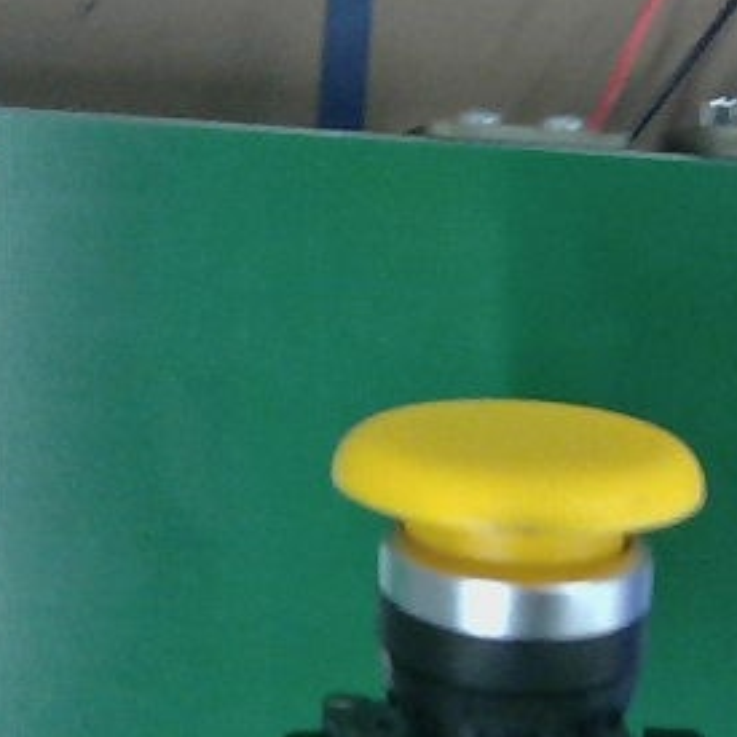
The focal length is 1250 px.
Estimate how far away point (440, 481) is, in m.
0.136
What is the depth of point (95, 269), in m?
0.206
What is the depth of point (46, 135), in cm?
20.2
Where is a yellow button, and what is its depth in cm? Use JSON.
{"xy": [521, 491], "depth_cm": 13.5}
